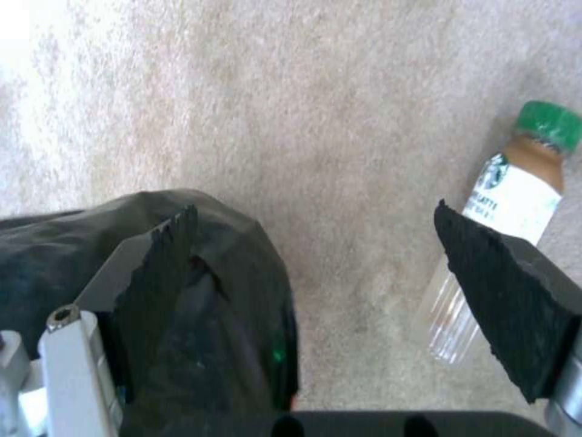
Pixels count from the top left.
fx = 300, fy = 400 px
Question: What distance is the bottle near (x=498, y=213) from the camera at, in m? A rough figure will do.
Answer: 0.22 meters

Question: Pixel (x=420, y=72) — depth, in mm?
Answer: 287 millimeters

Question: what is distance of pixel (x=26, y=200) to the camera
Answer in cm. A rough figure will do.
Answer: 63 centimeters

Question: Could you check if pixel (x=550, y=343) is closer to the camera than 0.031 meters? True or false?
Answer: false

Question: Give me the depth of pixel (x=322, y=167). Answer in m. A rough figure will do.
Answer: 0.34 meters

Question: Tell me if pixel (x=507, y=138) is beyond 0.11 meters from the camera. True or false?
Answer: true

